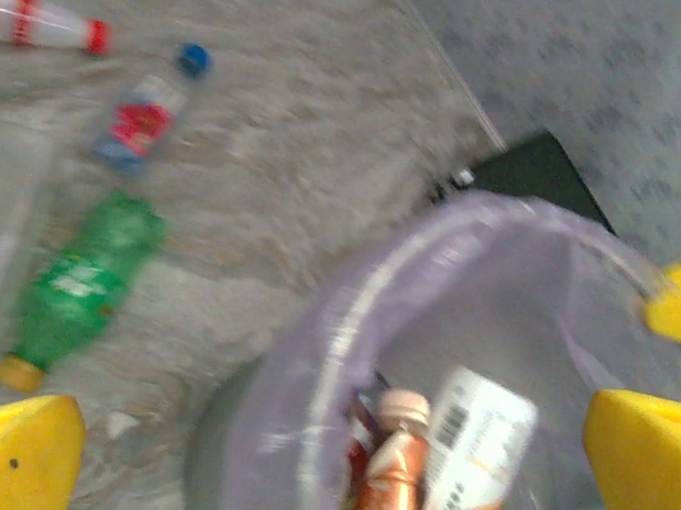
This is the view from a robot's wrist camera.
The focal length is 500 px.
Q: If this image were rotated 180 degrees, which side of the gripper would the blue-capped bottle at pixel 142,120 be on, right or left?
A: right
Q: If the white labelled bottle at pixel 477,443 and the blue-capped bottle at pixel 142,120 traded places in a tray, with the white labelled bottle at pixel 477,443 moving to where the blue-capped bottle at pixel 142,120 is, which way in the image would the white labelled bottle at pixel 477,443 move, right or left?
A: left
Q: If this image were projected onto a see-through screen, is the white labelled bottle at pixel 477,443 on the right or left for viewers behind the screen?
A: left
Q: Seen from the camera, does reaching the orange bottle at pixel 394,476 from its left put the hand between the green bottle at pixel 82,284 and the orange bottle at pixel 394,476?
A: yes
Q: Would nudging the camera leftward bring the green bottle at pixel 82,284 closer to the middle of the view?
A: yes
